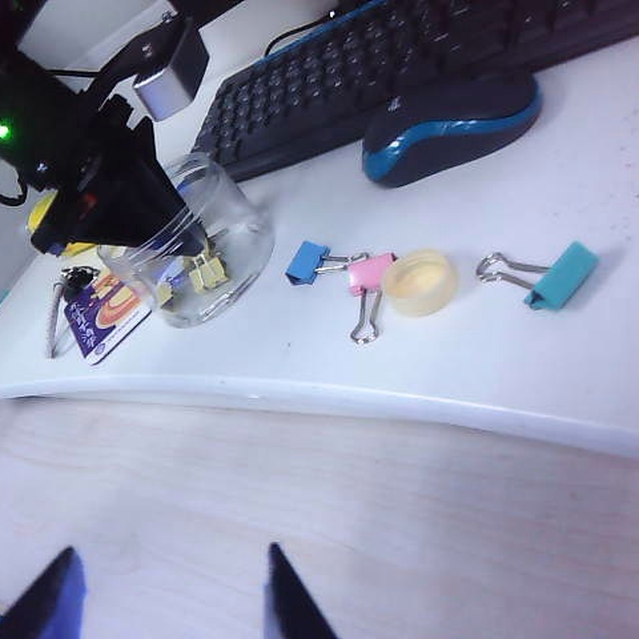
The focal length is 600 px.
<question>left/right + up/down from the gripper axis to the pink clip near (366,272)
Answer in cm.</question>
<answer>7.2 centimetres to the right and 6.0 centimetres down</answer>
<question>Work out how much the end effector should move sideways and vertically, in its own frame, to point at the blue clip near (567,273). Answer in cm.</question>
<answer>13.1 centimetres to the right and 2.4 centimetres down</answer>
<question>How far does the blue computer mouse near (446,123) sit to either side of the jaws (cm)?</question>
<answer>11.3 centimetres to the right</answer>
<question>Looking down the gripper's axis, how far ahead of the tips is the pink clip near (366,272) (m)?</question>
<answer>0.214 metres</answer>
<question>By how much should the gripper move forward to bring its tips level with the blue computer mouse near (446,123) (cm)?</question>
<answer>26.1 centimetres</answer>
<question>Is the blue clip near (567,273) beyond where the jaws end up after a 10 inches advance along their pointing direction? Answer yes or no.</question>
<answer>No</answer>
